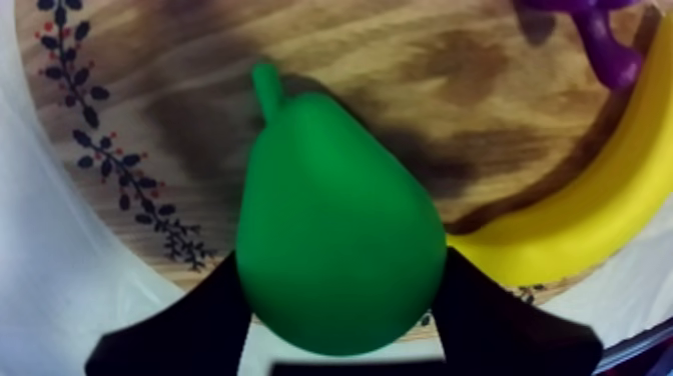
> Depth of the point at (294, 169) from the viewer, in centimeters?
11.0 cm
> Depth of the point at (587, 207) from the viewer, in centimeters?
14.3 cm
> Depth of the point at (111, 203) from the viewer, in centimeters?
14.8 cm
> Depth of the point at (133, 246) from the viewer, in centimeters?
16.1 cm
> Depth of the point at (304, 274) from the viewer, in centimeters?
10.7 cm
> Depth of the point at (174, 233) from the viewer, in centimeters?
16.1 cm
